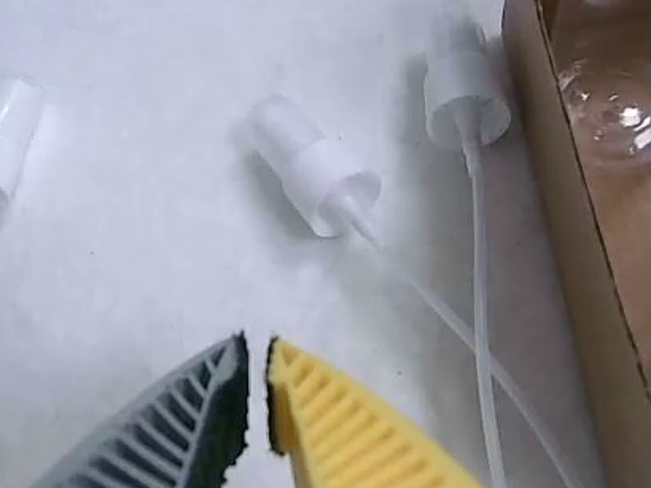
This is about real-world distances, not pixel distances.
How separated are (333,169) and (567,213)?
2.45 inches

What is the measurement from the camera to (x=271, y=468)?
0.595 ft

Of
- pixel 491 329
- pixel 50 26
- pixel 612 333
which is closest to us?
pixel 612 333

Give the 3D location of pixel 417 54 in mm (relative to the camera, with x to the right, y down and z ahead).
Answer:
(30, -61, 232)

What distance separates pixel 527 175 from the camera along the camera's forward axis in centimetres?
20.6

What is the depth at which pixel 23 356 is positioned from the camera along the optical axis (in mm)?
202

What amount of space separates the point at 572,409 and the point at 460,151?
79 millimetres

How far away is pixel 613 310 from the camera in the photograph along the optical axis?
5.52 inches

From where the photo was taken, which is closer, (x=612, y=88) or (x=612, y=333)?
(x=612, y=333)

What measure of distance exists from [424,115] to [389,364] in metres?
0.080

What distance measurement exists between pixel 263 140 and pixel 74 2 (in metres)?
0.111

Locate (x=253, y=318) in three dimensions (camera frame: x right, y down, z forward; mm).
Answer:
(-20, 21, 198)

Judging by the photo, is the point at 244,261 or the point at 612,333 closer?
the point at 612,333

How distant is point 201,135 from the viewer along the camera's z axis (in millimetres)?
230

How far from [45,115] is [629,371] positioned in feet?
0.653

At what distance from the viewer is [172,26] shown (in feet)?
0.836

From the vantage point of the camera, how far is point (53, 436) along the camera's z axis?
190mm

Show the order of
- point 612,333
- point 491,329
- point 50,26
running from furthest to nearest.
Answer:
point 50,26 → point 491,329 → point 612,333

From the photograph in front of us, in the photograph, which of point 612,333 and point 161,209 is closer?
point 612,333

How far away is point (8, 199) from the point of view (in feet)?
0.731

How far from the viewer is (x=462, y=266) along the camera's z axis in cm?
19.6

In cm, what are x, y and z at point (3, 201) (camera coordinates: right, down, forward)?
(-10.0, -1.3, 22.2)

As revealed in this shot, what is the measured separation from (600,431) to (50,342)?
0.147 meters
